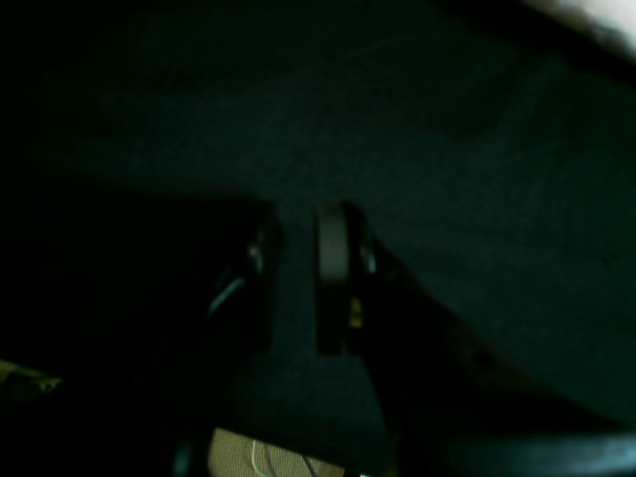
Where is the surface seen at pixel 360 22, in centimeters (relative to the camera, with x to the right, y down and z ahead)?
(1.6, -8.4, 14.1)

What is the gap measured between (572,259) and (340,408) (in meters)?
0.109

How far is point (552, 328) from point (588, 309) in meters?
0.016

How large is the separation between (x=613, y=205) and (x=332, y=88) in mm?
120

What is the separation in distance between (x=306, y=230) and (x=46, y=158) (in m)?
0.107

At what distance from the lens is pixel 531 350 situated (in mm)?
144

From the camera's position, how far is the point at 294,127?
0.141 metres

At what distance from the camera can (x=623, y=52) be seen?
143 mm

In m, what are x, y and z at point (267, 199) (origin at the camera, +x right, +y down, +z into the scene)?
(-0.020, -0.015, 0.140)

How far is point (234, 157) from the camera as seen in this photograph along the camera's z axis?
140 mm

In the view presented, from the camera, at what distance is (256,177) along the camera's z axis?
0.140 metres

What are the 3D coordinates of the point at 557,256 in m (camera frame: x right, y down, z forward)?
(0.094, 0.007, 0.145)

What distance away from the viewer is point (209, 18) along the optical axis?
140mm

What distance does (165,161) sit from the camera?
0.139 metres

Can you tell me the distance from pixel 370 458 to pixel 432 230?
9.4 centimetres

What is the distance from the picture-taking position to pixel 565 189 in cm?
14.5

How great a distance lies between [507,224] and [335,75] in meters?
0.089

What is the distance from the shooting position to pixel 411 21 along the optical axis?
5.59 inches
